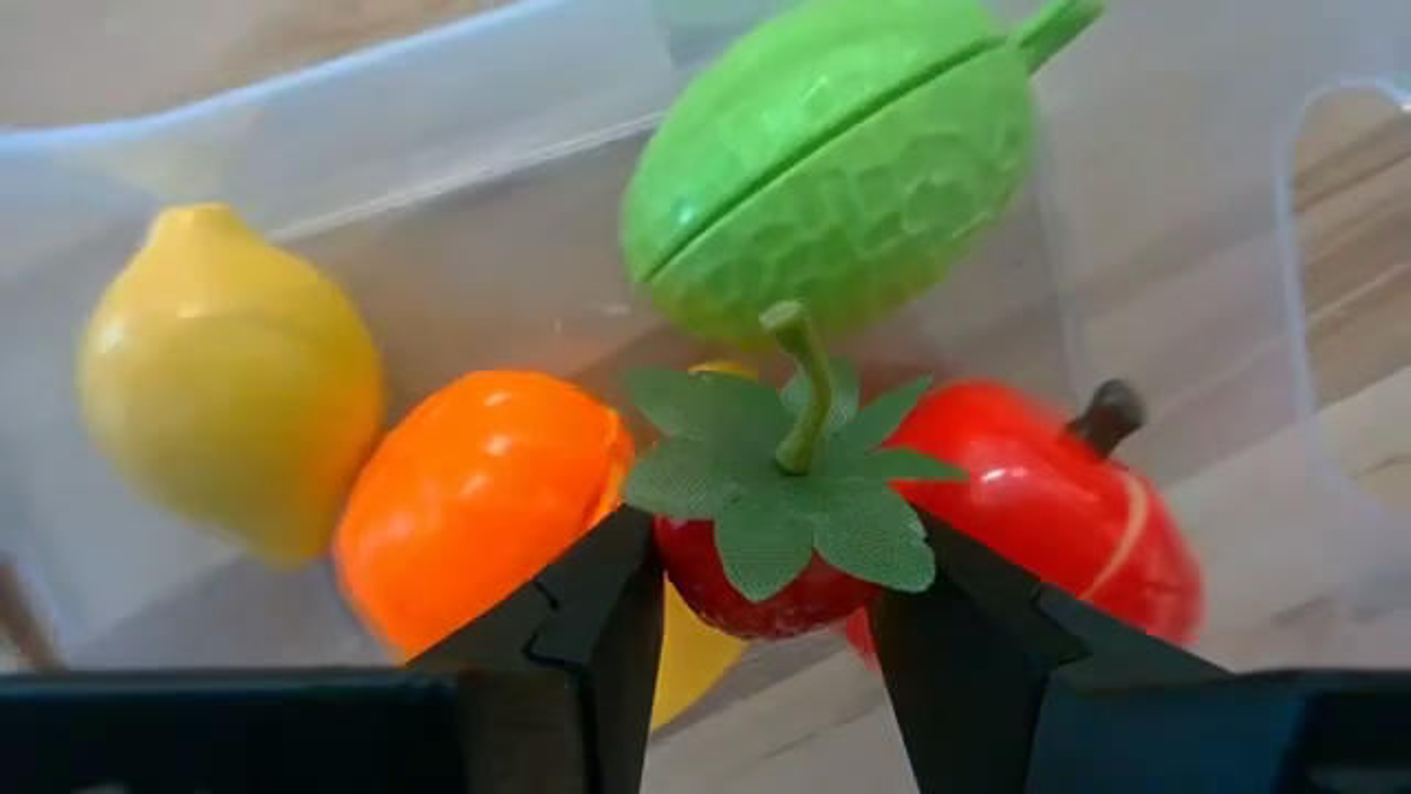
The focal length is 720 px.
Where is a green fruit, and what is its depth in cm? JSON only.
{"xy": [827, 164], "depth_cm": 9.3}
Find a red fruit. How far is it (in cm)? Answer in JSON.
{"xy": [1059, 519], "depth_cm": 11.6}
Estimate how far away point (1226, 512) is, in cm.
16.7
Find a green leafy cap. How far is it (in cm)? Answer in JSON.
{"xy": [759, 585], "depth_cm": 7.8}
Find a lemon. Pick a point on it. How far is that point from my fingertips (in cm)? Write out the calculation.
Where the fingertips would meet: pixel (777, 528), depth ≈ 11.0 cm
Lemon: pixel (221, 362), depth ≈ 10.9 cm
Forward = object depth − fingertip depth = 10.9 − 11.0 = -0.1 cm
Right of the fingertips ≈ -8.5 cm
Down from the fingertips ≈ -2.5 cm
Distance = √(forward² + right² + down²) = √((-0.1)² + (-8.5)² + (-2.5)²) = 8.9 cm
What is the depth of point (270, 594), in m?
0.16
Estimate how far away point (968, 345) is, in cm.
15.7
